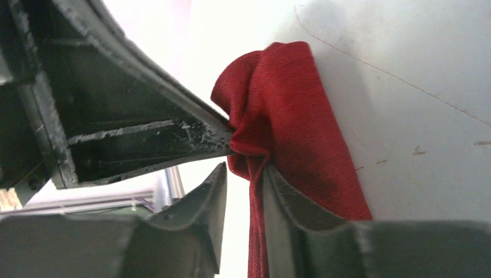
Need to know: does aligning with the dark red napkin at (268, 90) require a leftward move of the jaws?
No
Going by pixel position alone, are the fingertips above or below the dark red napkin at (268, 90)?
Below
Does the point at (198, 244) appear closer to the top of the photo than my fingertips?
No
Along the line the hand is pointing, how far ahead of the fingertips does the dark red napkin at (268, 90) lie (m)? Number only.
0.015
